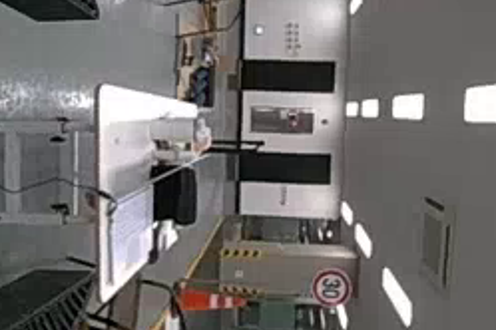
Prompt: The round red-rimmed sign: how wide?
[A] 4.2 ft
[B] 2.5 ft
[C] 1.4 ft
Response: [C] 1.4 ft

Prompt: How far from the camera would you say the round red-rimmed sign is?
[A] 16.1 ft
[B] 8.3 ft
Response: [A] 16.1 ft

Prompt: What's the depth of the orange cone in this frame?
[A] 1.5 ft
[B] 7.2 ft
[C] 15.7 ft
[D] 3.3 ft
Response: [C] 15.7 ft

